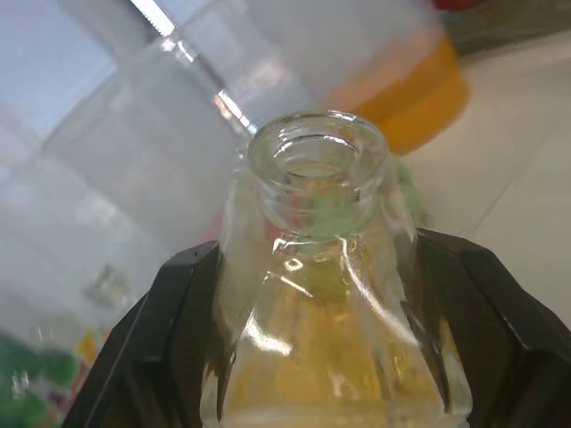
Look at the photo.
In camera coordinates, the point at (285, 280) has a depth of 9 centimeters.
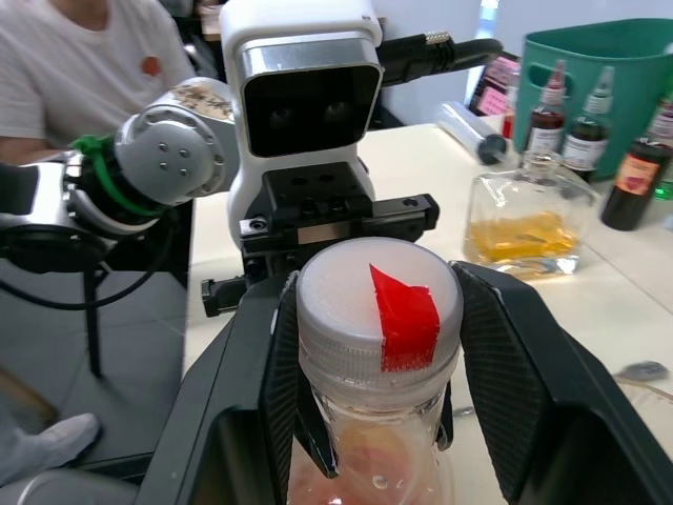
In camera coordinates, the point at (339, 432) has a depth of 11 centimeters.
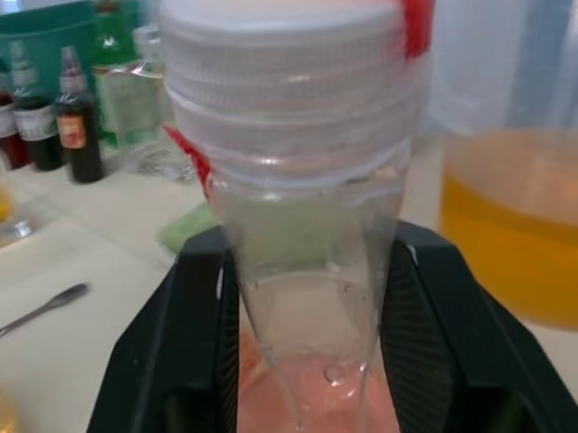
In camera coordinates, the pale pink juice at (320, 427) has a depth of 10 centimeters.
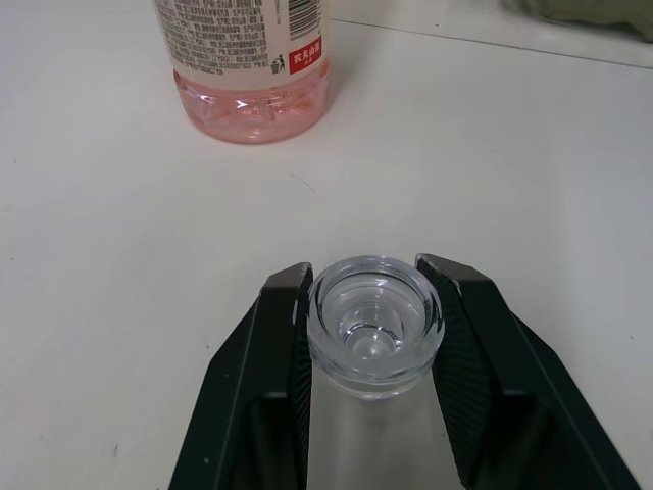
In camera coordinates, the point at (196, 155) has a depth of 15 centimeters.
